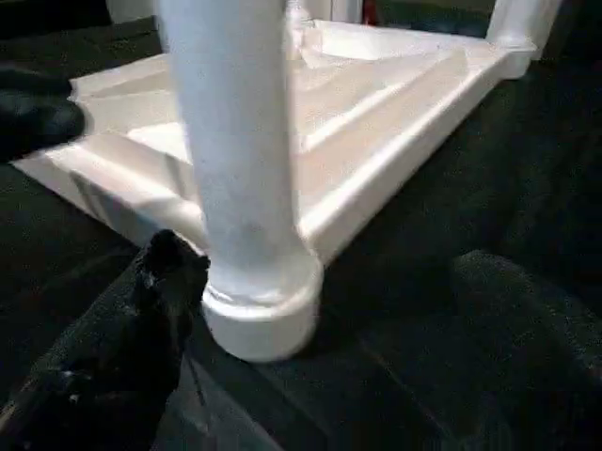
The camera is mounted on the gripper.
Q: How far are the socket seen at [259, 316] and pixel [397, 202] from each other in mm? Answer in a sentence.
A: I'd say 153 mm.
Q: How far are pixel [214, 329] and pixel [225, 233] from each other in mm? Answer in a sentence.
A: I'd say 49 mm.
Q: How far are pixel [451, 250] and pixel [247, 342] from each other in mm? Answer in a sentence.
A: I'd say 138 mm.
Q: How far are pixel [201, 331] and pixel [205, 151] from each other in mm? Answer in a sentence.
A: I'd say 96 mm.
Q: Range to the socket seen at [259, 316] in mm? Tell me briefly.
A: About 156 mm.
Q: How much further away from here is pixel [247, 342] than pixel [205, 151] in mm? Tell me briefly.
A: Roughly 32 mm farther from the camera.
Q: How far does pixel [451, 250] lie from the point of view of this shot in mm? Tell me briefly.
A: Approximately 229 mm.
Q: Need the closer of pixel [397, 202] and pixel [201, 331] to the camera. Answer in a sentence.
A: It looks like pixel [201, 331] is nearer.
